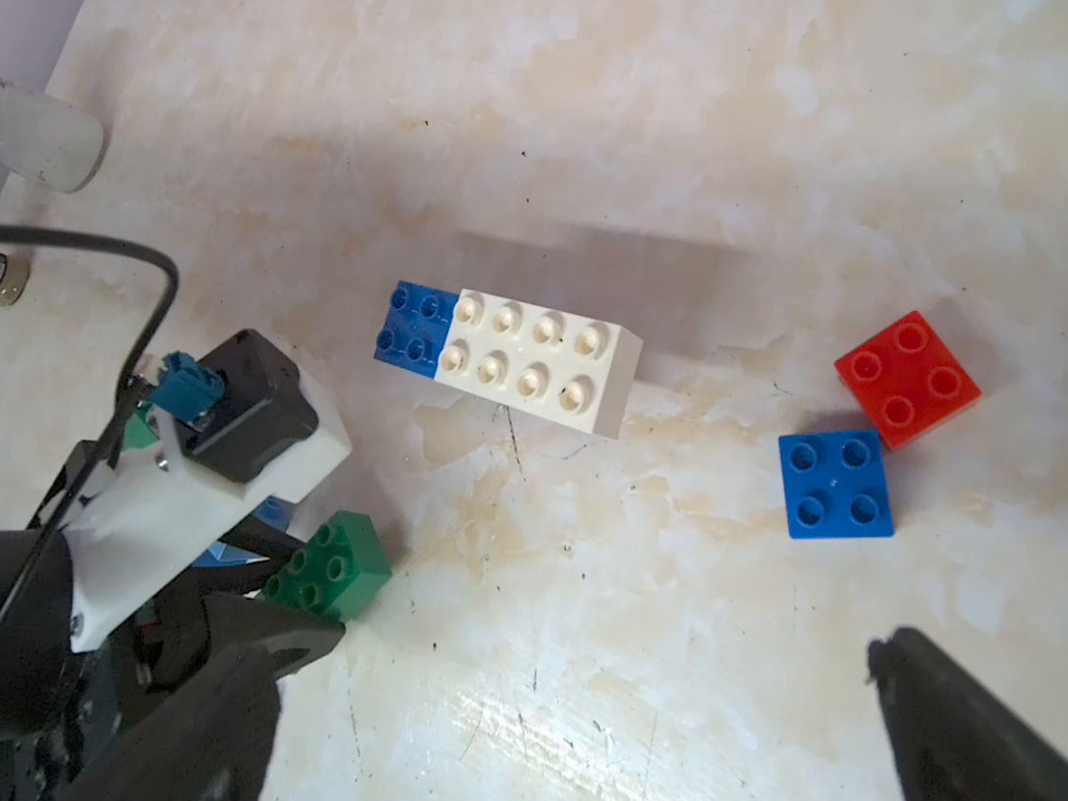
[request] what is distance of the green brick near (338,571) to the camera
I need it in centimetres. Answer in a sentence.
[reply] From the lens, the green brick near (338,571) is about 28.6 centimetres away.
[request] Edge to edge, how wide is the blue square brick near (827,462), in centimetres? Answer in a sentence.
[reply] To fit around the blue square brick near (827,462), the fingers should spread 3.2 centimetres.
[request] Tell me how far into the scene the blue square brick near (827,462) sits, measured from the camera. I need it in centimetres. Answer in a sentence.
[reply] The distance from the camera to the blue square brick near (827,462) is 22.1 centimetres.
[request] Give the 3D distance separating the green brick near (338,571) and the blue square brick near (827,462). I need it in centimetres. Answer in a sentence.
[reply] The direct distance between the green brick near (338,571) and the blue square brick near (827,462) works out to 20.9 centimetres.
